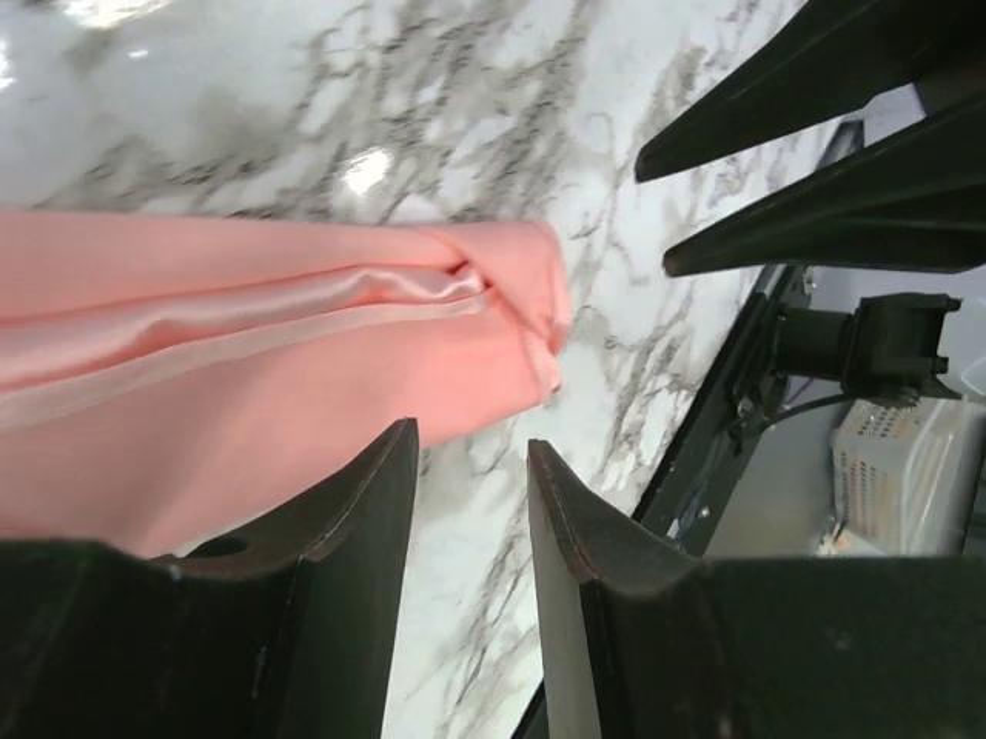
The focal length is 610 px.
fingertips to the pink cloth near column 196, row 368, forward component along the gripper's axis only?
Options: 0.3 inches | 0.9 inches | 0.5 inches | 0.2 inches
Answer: 0.9 inches
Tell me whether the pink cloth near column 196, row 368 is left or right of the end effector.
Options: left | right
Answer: left
